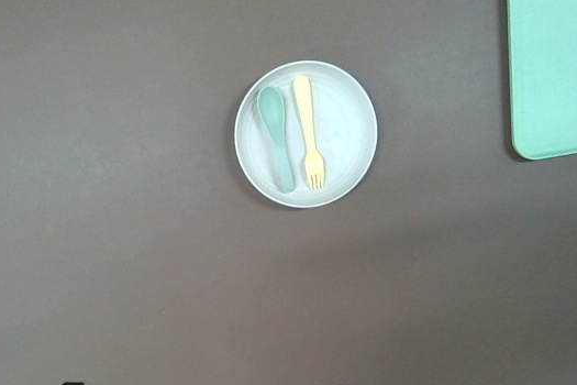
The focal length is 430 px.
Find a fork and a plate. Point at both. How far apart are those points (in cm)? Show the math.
Fork: pixel (314, 165), depth ≈ 61.1 cm
Plate: pixel (343, 110), depth ≈ 60.5 cm
Offset across the image ≈ 8.7 cm
Depth offset = 61.1 − 60.5 = 0.6 cm
Total distance = √(offset across the image² + depth offset²) = √(8.7² + 0.6²) = 8.7 cm
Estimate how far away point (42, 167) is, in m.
0.62
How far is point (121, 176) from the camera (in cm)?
62.5
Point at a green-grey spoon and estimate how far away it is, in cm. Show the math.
Location: (270, 101)
Edge pixels: (268, 87), (283, 191)
Apparent span = √((283 − 268)² + (191 − 87)²) = 105 px
Physical span ≈ 14.7 cm
Distance = focal length × physical span ÷ apparent span = 430 × 14.7 ÷ 105 = 60.2 cm
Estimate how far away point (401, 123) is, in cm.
61.3
